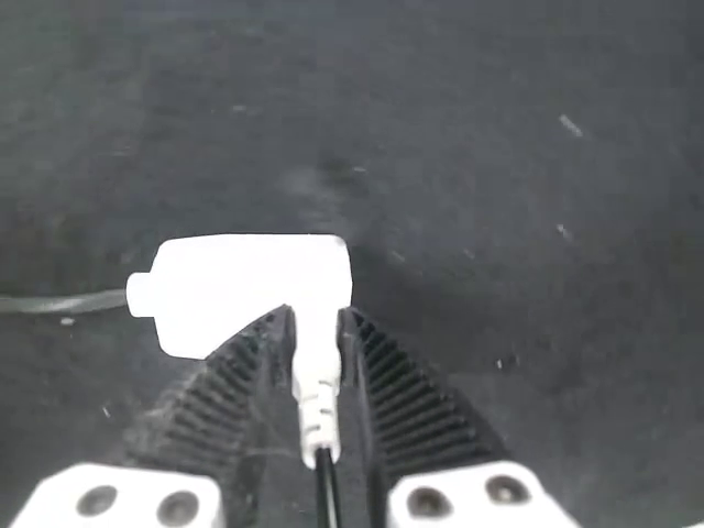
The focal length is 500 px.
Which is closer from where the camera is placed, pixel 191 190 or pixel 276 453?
pixel 191 190

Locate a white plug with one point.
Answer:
(243,290)

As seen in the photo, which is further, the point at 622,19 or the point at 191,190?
the point at 191,190

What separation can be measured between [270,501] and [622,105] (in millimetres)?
165

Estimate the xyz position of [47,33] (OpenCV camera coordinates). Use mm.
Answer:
(-61, -46, 103)

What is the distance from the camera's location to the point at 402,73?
0.104 m

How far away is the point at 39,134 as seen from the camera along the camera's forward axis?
115 millimetres

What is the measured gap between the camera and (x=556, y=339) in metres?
0.138

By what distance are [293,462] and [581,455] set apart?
9.4 cm

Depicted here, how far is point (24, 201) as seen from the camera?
124 millimetres

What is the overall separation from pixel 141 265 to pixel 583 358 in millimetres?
124

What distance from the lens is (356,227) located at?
0.124 m

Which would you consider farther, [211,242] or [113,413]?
[113,413]

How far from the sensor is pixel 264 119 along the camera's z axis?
0.110 m

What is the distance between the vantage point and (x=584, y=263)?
125 mm

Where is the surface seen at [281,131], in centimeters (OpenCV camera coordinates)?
(-1.4, -2.8, 11.2)

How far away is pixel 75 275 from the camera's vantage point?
136mm
